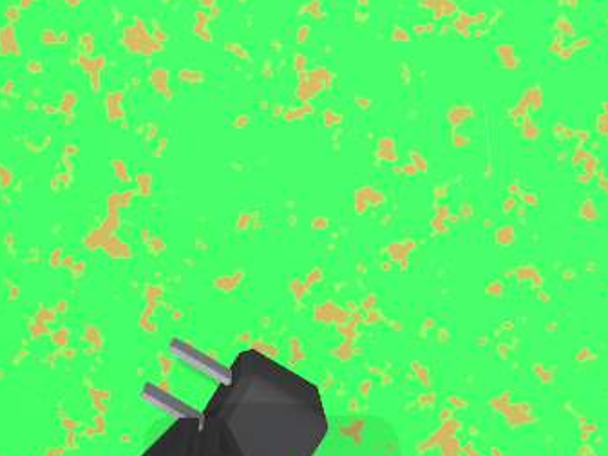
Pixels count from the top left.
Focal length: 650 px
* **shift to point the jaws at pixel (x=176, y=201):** left: 0.9 cm and up: 4.2 cm
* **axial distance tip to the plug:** 1.8 cm
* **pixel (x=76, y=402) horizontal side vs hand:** left
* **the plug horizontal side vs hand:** right
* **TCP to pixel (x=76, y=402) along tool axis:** 3.9 cm
